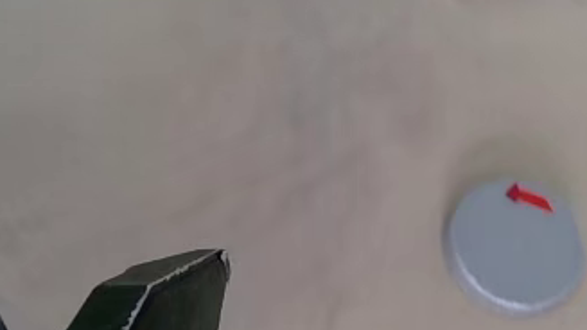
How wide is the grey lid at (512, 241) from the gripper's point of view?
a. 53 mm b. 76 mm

a. 53 mm

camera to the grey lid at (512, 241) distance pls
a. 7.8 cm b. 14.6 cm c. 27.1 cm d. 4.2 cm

c. 27.1 cm

